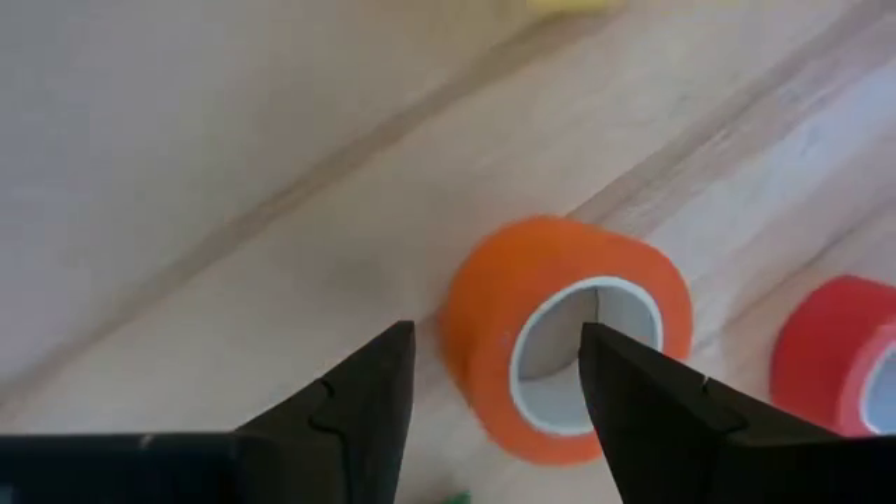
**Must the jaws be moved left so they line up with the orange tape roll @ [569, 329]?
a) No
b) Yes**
a

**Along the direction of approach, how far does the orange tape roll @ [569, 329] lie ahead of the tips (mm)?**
19mm.

